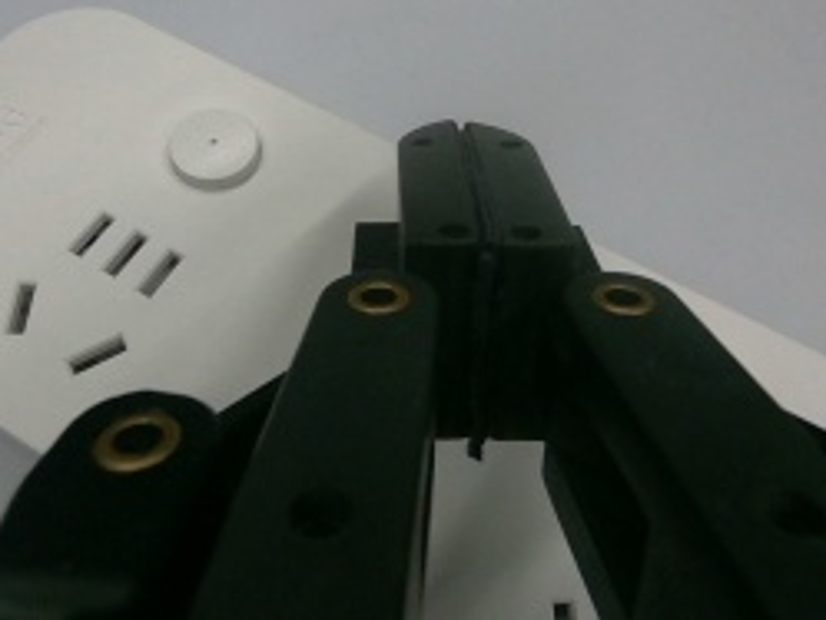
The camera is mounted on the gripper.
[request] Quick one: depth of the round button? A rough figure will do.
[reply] 12cm
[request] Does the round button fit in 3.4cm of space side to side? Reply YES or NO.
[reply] YES
